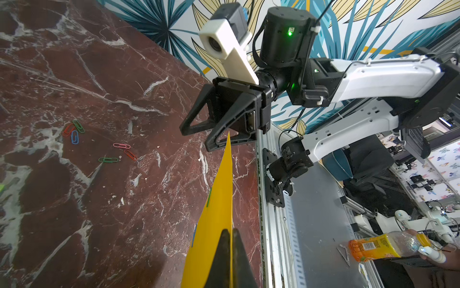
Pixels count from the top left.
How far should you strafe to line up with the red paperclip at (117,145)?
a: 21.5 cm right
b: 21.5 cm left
b
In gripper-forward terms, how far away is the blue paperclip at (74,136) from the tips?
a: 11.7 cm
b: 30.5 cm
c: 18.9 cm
c
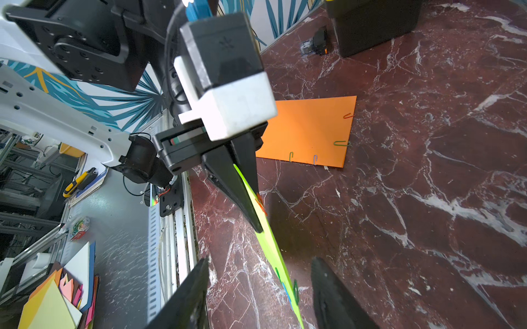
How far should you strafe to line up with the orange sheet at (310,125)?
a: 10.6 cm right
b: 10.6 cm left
a
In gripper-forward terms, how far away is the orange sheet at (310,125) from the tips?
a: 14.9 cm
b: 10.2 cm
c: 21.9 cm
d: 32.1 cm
d
